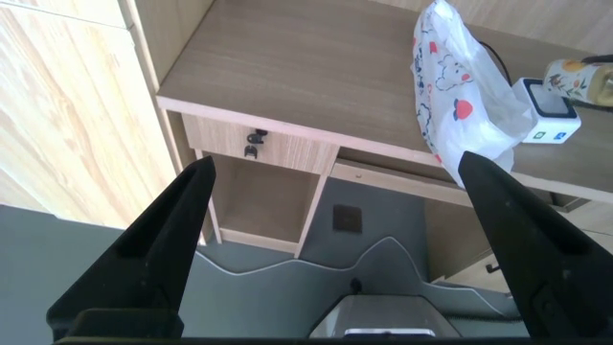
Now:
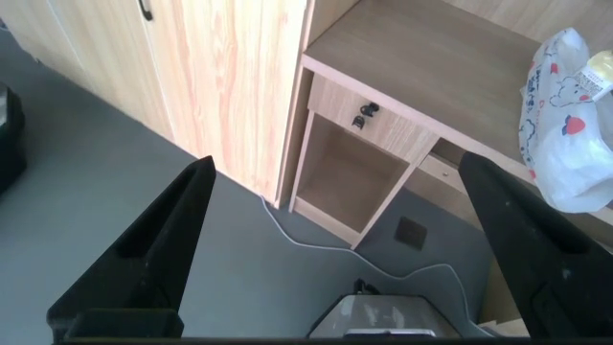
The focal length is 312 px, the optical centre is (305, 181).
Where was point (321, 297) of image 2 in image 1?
[280, 320]
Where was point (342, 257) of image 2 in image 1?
[289, 269]
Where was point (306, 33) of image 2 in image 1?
[150, 71]
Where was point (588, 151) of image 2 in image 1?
[481, 134]
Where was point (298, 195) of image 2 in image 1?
[221, 226]
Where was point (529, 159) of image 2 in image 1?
[432, 145]
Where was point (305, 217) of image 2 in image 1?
[236, 242]
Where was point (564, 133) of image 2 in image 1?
[456, 118]
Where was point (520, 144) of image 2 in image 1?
[421, 129]
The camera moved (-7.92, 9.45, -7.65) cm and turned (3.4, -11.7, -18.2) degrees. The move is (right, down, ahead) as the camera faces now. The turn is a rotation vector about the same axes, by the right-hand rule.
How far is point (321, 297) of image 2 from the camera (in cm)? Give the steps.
Match in image 1: (280, 320)
Lens distortion: small
Without the rotation = (280, 320) rotated by (-3.4, 11.7, 18.2) degrees = (297, 336)
Disparity in y = 336 - 297 = 39 px
Pixels from centre = 336 - 181 = 155 px
Depth = (focal length × move down - pixels from centre × move ahead) / disparity = (312 × 9.45 - 155 × (-7.65)) / 39 = (2948.4 - (-1185.75)) / 39 = 4134.15 / 39 = 106.0 cm
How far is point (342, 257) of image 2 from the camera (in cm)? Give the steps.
Match in image 1: (289, 269)
Lens distortion: small
Without the rotation = (289, 269) rotated by (-3.4, 11.7, 18.2) degrees = (322, 290)
Disparity in y = 290 - 257 = 33 px
Pixels from centre = 290 - 181 = 109 px
Depth = (focal length × move down - pixels from centre × move ahead) / disparity = (312 × 9.45 - 109 × (-7.65)) / 33 = (2948.4 - (-833.85)) / 33 = 3782.25 / 33 = 114.6 cm
